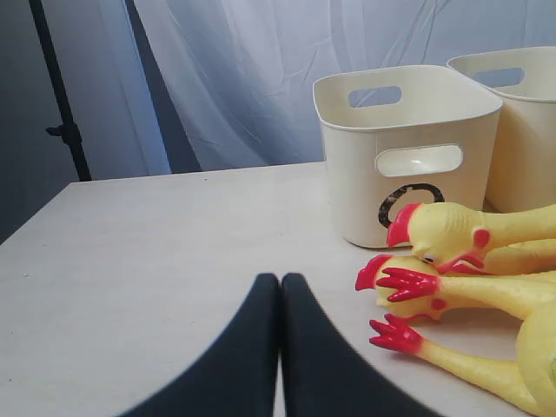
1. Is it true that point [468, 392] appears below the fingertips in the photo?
Yes
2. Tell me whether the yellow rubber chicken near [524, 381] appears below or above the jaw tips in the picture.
Below
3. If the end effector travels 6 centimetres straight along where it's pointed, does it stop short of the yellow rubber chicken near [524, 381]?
Yes
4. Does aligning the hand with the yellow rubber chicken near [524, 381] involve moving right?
Yes
